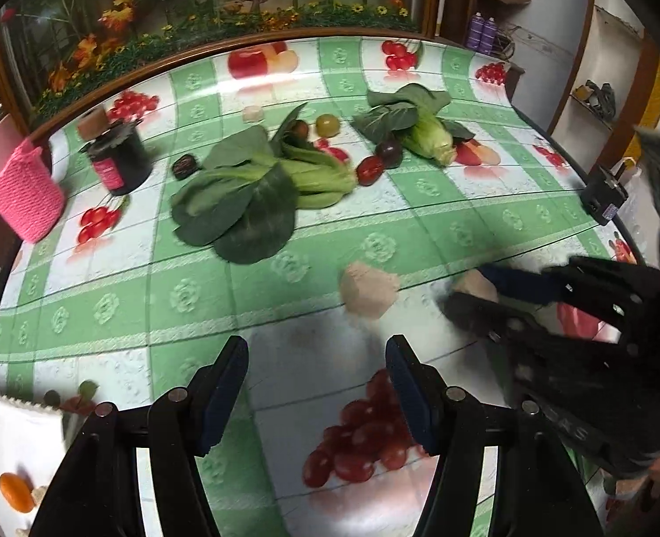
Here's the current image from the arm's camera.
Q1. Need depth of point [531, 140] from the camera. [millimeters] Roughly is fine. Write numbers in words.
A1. three hundred four millimetres

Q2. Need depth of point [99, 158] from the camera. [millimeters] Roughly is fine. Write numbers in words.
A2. one hundred sixty-three millimetres

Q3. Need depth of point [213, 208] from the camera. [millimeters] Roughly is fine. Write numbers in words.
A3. one hundred sixty-five millimetres

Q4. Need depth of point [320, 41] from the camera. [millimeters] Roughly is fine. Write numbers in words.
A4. two hundred sixty-two millimetres

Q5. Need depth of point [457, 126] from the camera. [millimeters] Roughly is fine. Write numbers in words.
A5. two hundred thirty-seven millimetres

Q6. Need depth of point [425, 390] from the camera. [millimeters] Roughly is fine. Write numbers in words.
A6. seventy-eight millimetres

